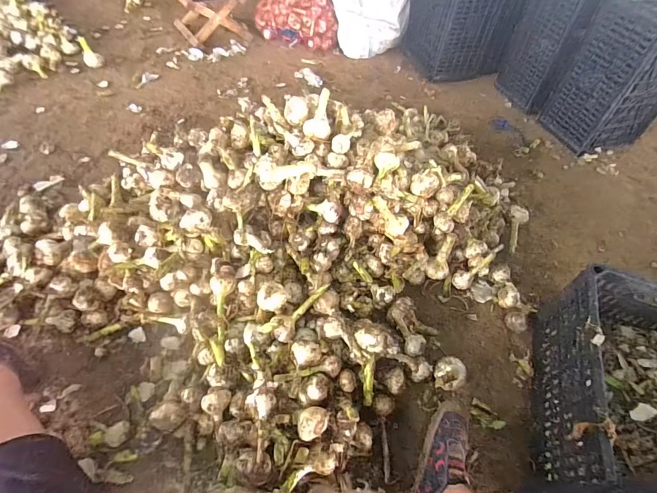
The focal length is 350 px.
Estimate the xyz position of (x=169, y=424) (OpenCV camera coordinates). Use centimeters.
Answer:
(-27.8, 31.6, 64.7)

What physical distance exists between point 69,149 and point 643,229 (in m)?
1.79

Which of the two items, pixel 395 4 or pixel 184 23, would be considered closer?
pixel 395 4

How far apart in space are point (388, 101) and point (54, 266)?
3.899 ft

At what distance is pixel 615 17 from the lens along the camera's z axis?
96.9 centimetres

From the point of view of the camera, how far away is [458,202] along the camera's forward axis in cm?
79.9

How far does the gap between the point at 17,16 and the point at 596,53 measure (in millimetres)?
2164

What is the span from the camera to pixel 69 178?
3.557 ft

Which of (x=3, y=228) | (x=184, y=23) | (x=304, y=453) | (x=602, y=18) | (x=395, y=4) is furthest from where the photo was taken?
(x=184, y=23)

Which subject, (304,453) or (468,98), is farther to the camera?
(468,98)

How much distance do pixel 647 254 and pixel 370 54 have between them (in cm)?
129.3

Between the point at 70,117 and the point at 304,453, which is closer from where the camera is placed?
the point at 304,453

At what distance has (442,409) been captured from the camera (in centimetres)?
64.0

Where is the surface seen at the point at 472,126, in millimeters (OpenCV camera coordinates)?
(540, -443, 1259)

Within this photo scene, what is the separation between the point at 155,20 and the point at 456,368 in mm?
1985

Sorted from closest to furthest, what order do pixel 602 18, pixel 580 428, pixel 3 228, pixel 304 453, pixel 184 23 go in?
pixel 580 428, pixel 304 453, pixel 3 228, pixel 602 18, pixel 184 23

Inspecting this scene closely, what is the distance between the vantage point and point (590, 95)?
1.08 meters

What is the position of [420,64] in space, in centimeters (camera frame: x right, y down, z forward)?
(41.2, -80.4, 151.6)

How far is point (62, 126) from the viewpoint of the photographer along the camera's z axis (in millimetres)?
1225

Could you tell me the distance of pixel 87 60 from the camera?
55.89 inches

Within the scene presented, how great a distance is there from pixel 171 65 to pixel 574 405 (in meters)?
1.72

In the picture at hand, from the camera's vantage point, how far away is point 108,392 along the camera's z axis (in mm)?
729

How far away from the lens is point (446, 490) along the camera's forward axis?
0.55 metres
